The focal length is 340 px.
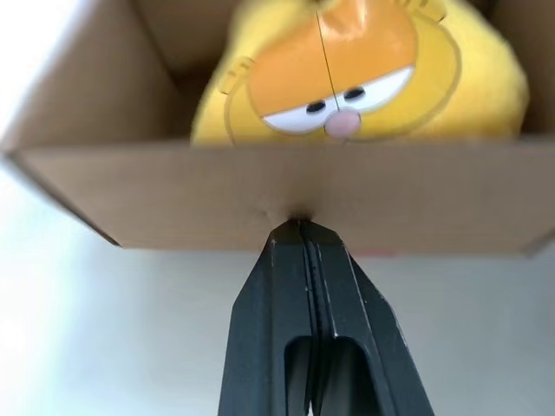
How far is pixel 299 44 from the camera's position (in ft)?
0.336

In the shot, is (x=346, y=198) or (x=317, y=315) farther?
(x=346, y=198)

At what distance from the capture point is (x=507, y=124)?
100mm

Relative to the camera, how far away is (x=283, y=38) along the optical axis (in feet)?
0.346

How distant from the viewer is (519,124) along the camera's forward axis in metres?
0.103

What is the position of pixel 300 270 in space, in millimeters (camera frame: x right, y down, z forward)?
(5, 12, 67)

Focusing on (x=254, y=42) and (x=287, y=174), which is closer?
(x=287, y=174)

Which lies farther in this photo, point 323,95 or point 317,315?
point 323,95

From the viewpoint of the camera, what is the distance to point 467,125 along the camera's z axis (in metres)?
0.096

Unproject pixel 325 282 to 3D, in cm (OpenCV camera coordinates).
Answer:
(0.9, 1.4, 6.5)

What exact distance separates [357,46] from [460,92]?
0.106 feet

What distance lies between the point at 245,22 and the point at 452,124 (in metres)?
0.081

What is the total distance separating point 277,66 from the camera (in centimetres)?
10.5

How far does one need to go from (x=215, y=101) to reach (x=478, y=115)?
81 millimetres

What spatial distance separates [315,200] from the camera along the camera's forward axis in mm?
90

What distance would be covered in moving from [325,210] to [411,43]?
55 millimetres

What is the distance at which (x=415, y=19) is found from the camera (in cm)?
9.9

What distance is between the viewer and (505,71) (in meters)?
0.102

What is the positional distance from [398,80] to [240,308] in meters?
0.077

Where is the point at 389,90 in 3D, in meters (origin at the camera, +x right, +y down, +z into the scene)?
(0.032, -0.034, 0.097)

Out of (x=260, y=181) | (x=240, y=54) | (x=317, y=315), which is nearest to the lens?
(x=317, y=315)

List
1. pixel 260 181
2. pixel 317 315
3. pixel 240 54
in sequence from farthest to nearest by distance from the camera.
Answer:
pixel 240 54 → pixel 260 181 → pixel 317 315

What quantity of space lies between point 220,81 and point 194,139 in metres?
0.022
